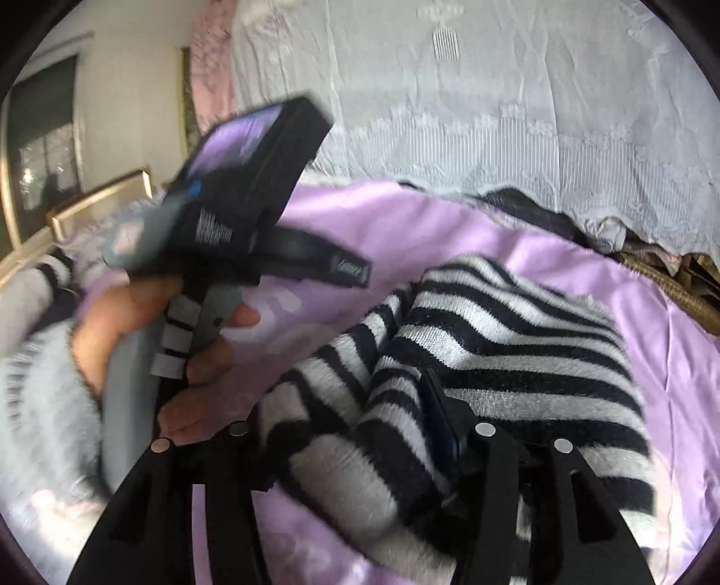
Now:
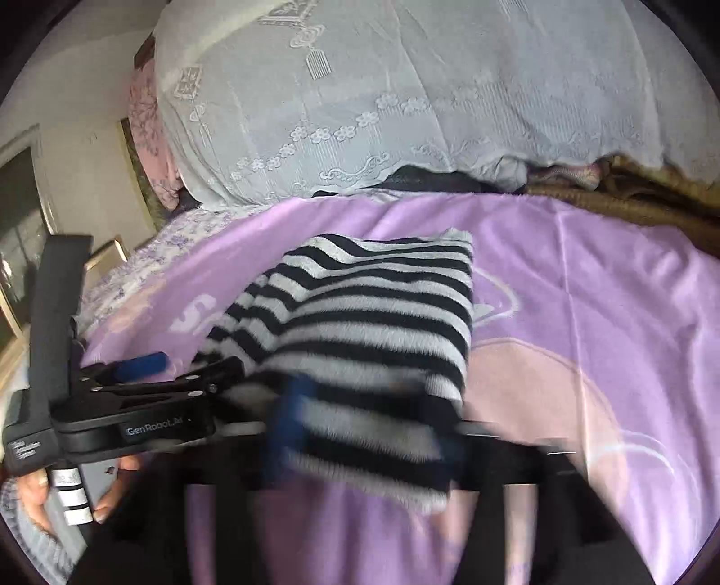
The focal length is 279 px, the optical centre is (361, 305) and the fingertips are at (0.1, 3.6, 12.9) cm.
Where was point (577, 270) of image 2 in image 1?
[675, 372]
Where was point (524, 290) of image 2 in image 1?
[643, 381]
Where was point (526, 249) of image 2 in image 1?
[644, 338]
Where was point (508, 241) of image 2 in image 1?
[632, 325]
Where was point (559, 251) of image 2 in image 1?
[668, 349]
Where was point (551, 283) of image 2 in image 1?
[658, 380]
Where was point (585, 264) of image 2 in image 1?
[681, 368]
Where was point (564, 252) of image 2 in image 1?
[670, 351]
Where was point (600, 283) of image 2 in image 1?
[687, 389]
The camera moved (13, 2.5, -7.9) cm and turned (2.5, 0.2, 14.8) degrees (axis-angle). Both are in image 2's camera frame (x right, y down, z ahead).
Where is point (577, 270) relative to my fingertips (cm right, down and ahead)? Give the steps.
Same point in image 1: (675, 372)
Lens distortion: too large to triangulate
Depth by eye ≈ 21.4 cm
Right of the camera ≈ 21.4 cm
Down from the camera ≈ -3.5 cm
From the fingertips = (right, down, depth) - fingertips = (21.4, -3.5, 21.4) - (0.1, 3.6, 12.9) = (21.3, -7.1, 8.5) cm
Between the fingers? no
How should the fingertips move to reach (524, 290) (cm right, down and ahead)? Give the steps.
Same point in image 1: (643, 381)
Lens distortion: too large to triangulate
Depth by eye ≈ 22.6 cm
Right of the camera ≈ 15.0 cm
Down from the camera ≈ -1.4 cm
From the fingertips = (right, down, depth) - fingertips = (15.0, -1.4, 22.6) - (0.1, 3.6, 12.9) = (14.9, -5.0, 9.7) cm
Between the fingers? no
